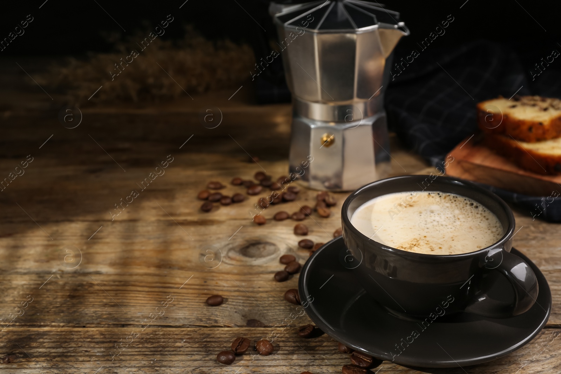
Input: Distance of the cup of coffee at (x=434, y=247) from the lens? Use a full sentence.
Output: In camera coordinates, the cup of coffee at (x=434, y=247) has a depth of 43.7 cm.
Input: What's the span of the cup of coffee at (x=434, y=247) along its longest direction? Use a full sentence.
Output: The maximum extent of the cup of coffee at (x=434, y=247) is roughly 12.0 cm.
Input: size check: the coffee foam at (x=428, y=222) or the saucer at (x=395, y=331), which wins? Use a full sentence.
Output: By real-world size, the winner out of the coffee foam at (x=428, y=222) and the saucer at (x=395, y=331) is the saucer.
Input: What's the cup of coffee at (x=434, y=247)'s width? Use a full sentence.
Output: To grasp the cup of coffee at (x=434, y=247), the gripper must open about 8.4 cm.
